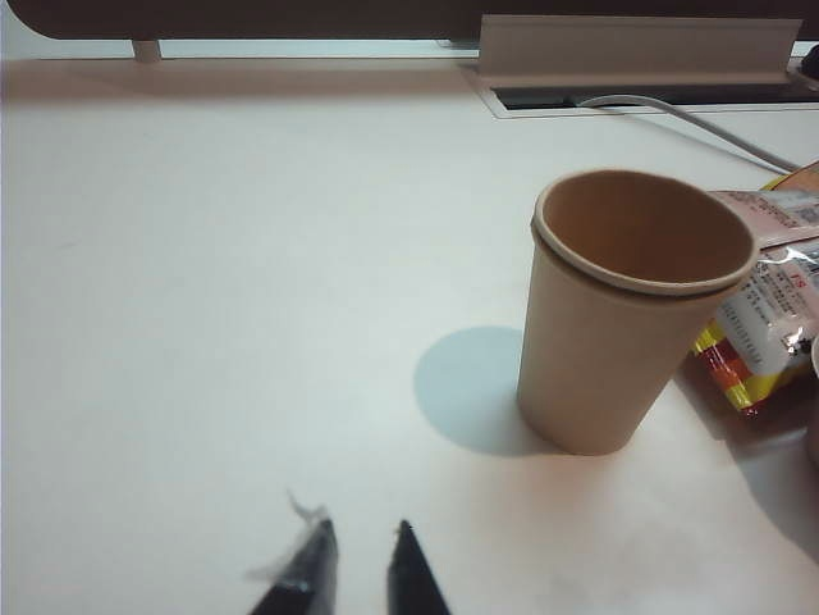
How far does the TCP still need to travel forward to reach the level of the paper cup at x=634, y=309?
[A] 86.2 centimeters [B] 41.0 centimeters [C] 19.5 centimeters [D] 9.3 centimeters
D
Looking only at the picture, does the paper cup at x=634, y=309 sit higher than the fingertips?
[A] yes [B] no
A
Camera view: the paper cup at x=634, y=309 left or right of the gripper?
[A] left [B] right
B
